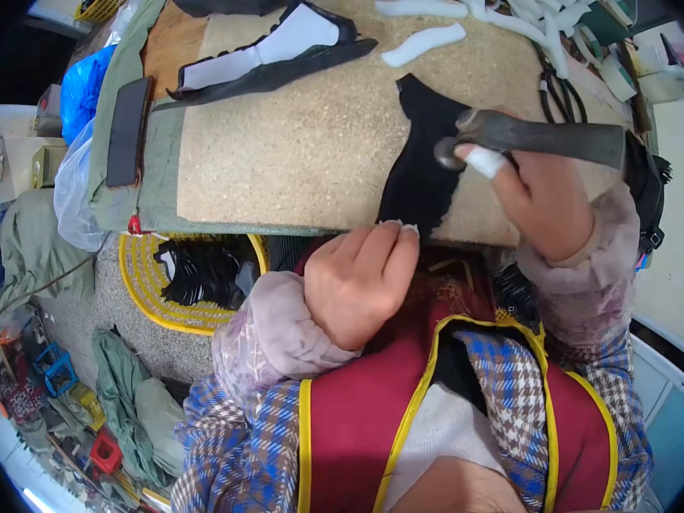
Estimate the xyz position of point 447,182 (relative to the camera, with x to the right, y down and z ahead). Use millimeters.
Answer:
(99, -70, 228)

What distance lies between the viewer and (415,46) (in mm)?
216

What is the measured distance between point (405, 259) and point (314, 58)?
214 millimetres

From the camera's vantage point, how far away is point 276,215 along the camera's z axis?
26.9 centimetres

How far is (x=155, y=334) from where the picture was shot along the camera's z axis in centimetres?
111.7

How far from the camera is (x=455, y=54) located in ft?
0.72

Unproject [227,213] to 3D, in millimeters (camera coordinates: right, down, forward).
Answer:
(-127, -47, 269)

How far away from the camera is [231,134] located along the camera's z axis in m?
0.25

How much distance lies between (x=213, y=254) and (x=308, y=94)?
0.77m

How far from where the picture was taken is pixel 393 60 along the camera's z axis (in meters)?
0.22

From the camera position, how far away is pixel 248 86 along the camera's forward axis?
212 mm

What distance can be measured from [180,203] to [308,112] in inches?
7.12

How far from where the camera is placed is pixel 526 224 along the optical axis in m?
0.13

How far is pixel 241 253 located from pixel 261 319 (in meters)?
0.69

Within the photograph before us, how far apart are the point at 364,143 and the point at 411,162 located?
53 millimetres

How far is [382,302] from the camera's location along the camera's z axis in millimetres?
160

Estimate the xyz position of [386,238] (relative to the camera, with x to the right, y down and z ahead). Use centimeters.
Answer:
(3.2, -1.3, 18.5)
